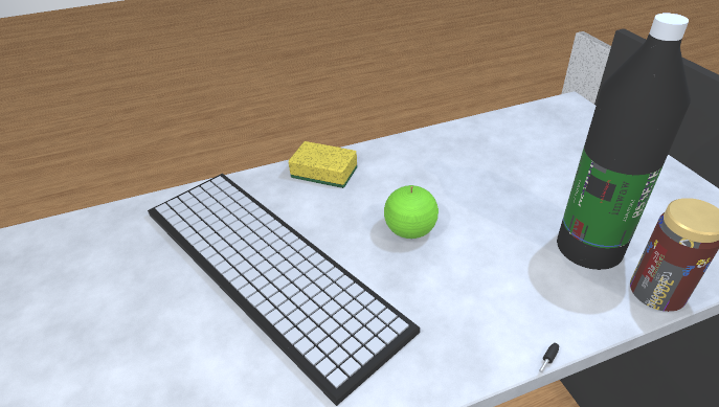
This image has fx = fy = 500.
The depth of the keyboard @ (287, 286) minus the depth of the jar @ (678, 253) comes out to 0.10 meters.
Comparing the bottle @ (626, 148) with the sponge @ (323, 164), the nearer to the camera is the bottle.
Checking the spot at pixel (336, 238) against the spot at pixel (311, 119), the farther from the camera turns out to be the spot at pixel (311, 119).
